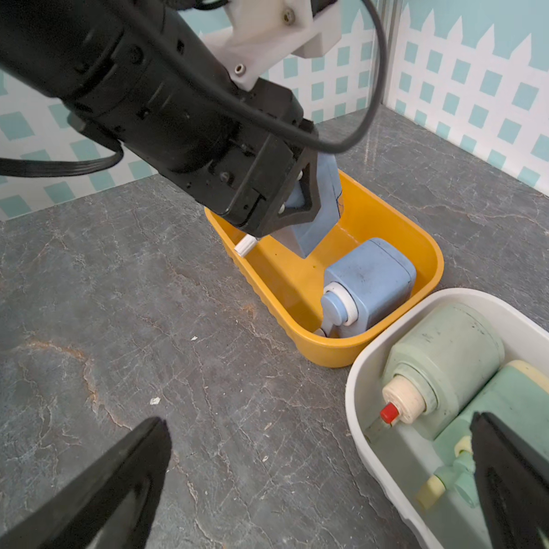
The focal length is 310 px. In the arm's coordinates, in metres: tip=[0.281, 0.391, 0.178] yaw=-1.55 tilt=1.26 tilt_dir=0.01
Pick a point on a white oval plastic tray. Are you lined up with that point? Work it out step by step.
White oval plastic tray: pixel (401, 462)
Spot straight below the gripper: (316, 528)
Error right in the image: about 0.065 m
Error up in the image: about 0.036 m
Image right, in the arm's axes = (cos(yaw), sin(yaw)) = (cos(-1.55), sin(-1.55)) = (0.021, -1.000)
Image up, in the arm's axes = (-sin(yaw), cos(yaw)) = (1.000, 0.021)
Move = error right * image right + error up * image up = 0.065 * (0.021, -1.000) + 0.036 * (1.000, 0.021) = (0.037, -0.064) m
New position = tip + move = (0.281, 0.391) + (0.037, -0.064) = (0.318, 0.327) m
Length of the move = sqrt(0.037^2 + (-0.064)^2) = 0.074 m
Lined up (within 0.02 m)? 0.074 >= 0.02, so no
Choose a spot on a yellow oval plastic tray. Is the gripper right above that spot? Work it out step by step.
Yellow oval plastic tray: pixel (285, 279)
Spot straight below the gripper: (316, 528)
Error right in the image: about -0.036 m
Error up in the image: about 0.203 m
Image right, in the arm's axes = (cos(yaw), sin(yaw)) = (cos(-1.55), sin(-1.55)) = (0.021, -1.000)
Image up, in the arm's axes = (-sin(yaw), cos(yaw)) = (1.000, 0.021)
Move = error right * image right + error up * image up = -0.036 * (0.021, -1.000) + 0.203 * (1.000, 0.021) = (0.202, 0.040) m
New position = tip + move = (0.281, 0.391) + (0.202, 0.040) = (0.483, 0.431) m
Length of the move = sqrt(0.202^2 + 0.040^2) = 0.206 m
Lined up (within 0.02 m)? 0.206 >= 0.02, so no
